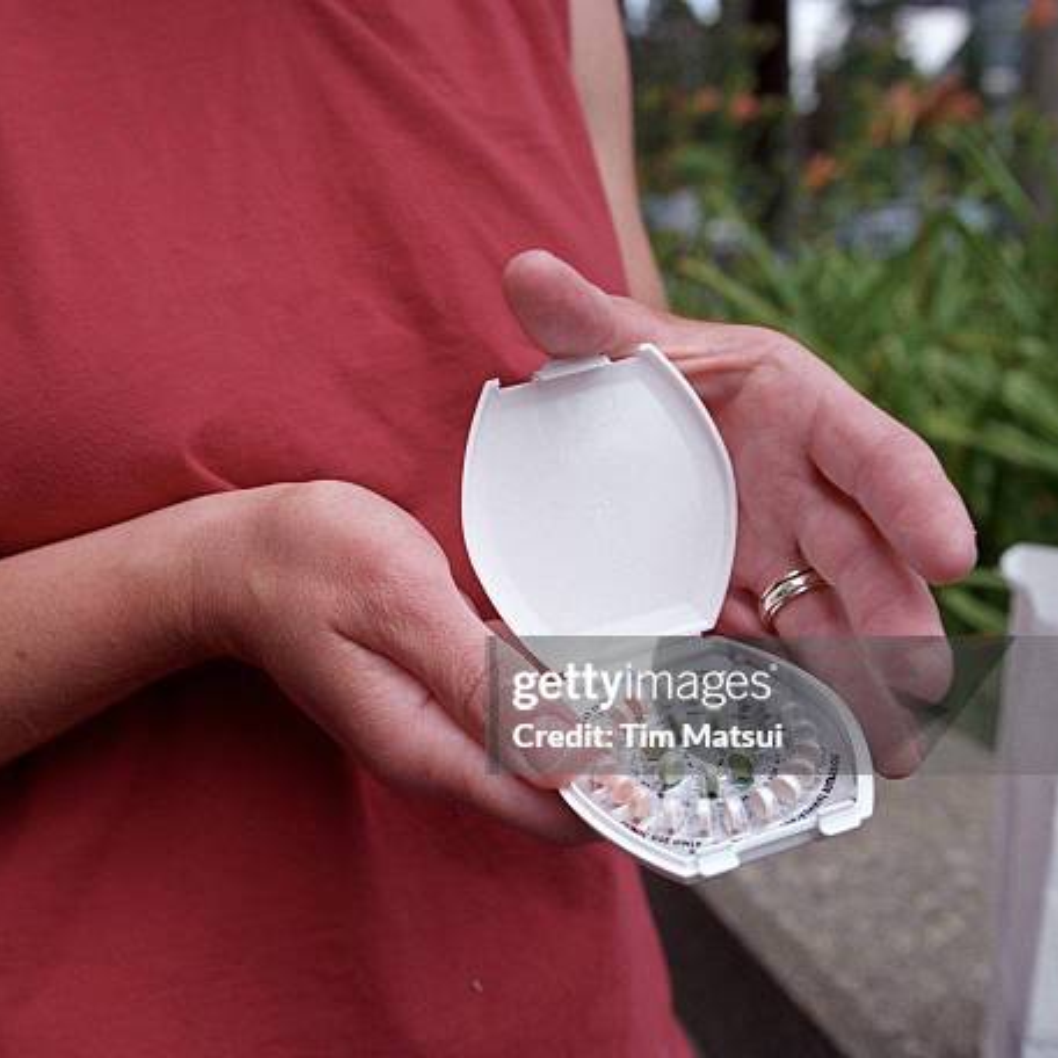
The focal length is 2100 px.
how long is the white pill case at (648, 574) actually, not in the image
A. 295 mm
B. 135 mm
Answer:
B
